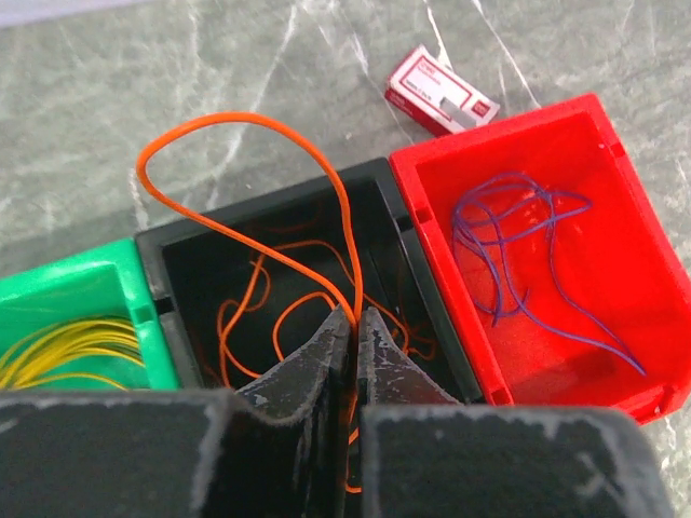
Operator: Tell me how much more distant point (198, 159) is than point (136, 285).
Options: 17.1 cm | 5.5 cm | 9.7 cm | 3.1 cm
Robot: 9.7 cm
Operator: Along the camera's viewing axis, how much farther is point (471, 64) than point (625, 351)?
Options: 3.0 cm | 5.8 cm
Robot: 5.8 cm
Operator: Check: point (0, 207) nearer than 60 cm to camera?
Options: Yes | No
Robot: Yes
Operator: Give me the direct distance from point (198, 159) to point (0, 207).
Options: 1.8 cm | 6.4 cm | 11.8 cm | 3.4 cm
Robot: 11.8 cm
